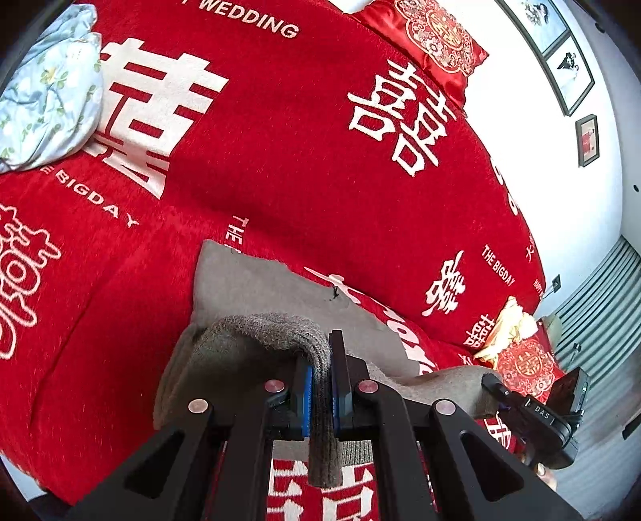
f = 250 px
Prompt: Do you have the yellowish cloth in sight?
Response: Yes

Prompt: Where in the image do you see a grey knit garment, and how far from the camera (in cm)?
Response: (257, 297), 34.0 centimeters

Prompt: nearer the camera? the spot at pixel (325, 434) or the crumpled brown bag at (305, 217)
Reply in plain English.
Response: No crumpled brown bag in view, so I can't say.

